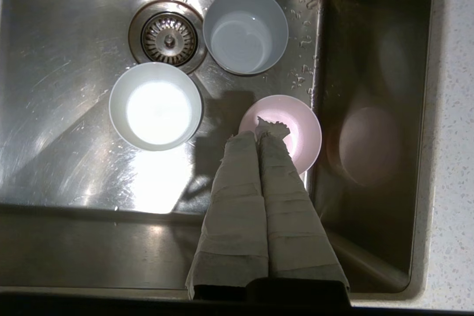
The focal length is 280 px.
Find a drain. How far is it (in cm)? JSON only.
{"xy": [165, 26], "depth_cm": 43.2}
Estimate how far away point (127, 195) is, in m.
0.423
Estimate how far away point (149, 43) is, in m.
0.430
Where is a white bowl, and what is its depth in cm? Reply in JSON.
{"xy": [155, 100], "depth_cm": 41.7}
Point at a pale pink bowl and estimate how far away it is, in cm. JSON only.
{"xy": [280, 108], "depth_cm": 43.5}
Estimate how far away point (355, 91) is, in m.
0.366
